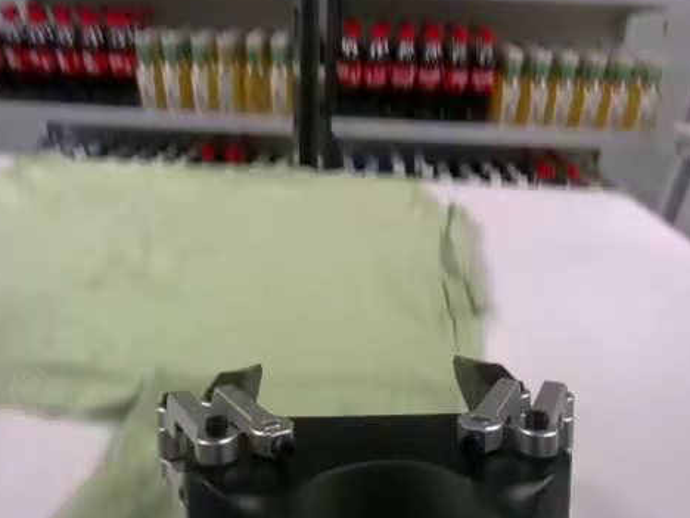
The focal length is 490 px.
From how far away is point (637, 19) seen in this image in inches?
49.94

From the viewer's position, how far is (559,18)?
1.246 meters

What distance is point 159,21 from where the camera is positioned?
1256 mm

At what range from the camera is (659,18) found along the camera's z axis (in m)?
1.262

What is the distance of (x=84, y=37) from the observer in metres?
1.170

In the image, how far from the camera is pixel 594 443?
27.9cm

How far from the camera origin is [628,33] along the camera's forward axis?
4.151 feet

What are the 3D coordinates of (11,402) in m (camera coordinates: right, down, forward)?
(-0.197, 0.084, 0.282)

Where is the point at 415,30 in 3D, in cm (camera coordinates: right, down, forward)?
(17.6, -57.3, 122.9)

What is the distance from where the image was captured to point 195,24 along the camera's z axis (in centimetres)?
126.2

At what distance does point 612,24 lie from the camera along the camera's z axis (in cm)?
125.1
